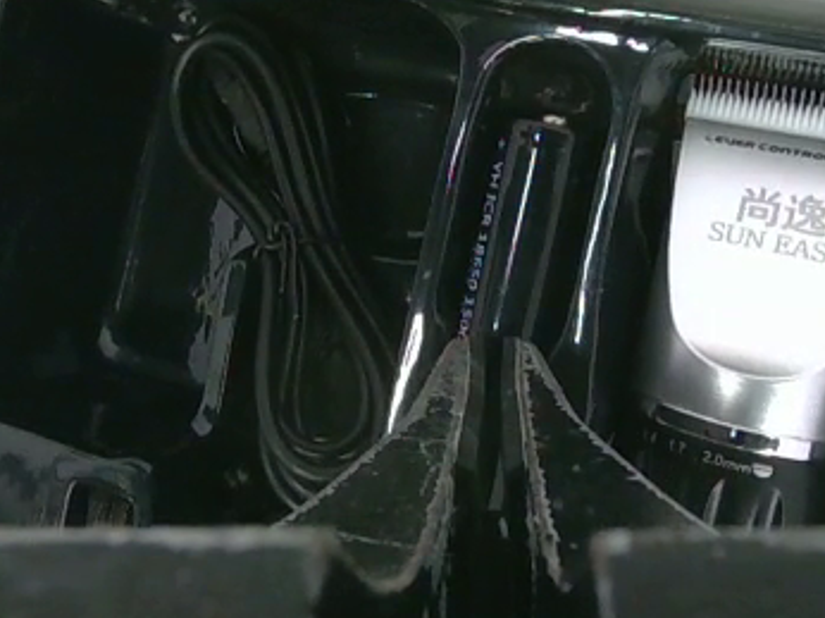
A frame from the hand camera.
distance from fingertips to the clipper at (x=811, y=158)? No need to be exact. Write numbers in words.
Six centimetres.

